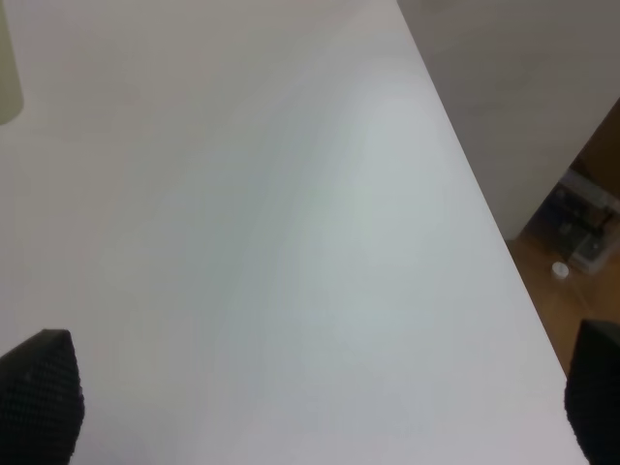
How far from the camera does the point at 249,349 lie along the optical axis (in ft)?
1.009

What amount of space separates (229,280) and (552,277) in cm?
95.5

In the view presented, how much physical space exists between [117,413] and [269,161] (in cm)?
19.2

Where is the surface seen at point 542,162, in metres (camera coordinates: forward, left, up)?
(0.930, -0.371, 0.117)

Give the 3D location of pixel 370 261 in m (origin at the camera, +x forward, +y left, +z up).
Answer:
(0.348, -0.038, -0.015)

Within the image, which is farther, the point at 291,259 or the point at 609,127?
the point at 609,127

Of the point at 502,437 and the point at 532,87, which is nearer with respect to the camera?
the point at 502,437

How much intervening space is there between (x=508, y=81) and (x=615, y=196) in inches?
15.46

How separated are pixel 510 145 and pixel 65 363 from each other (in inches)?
34.34

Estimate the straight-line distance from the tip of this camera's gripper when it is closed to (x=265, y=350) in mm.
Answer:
192

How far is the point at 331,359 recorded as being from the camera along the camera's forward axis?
0.306 metres

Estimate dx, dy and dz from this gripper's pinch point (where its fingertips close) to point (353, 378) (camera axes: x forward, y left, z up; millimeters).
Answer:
(180, -19, -42)

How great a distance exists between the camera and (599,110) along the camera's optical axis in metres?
0.846

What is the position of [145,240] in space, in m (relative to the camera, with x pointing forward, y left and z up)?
(0.352, 0.097, -0.003)

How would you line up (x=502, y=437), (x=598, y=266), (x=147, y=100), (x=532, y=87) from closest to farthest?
(x=502, y=437), (x=147, y=100), (x=532, y=87), (x=598, y=266)

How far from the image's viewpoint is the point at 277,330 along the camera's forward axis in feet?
1.035

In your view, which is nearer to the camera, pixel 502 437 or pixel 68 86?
pixel 502 437

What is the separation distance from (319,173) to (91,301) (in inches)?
6.48

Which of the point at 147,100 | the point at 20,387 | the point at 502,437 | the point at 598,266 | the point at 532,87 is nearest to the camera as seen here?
the point at 20,387

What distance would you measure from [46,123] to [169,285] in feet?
0.571

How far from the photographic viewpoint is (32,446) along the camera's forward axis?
3.99 inches

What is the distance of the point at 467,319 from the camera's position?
12.81 inches

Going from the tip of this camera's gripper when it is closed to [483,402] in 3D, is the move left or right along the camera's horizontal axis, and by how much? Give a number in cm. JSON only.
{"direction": "right", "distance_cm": 8.4}

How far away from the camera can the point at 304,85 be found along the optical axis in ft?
1.485

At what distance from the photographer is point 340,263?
1.138 feet

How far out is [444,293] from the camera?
336 mm

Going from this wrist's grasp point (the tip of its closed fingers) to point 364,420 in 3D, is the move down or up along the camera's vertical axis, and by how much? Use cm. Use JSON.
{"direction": "down", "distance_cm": 5.9}
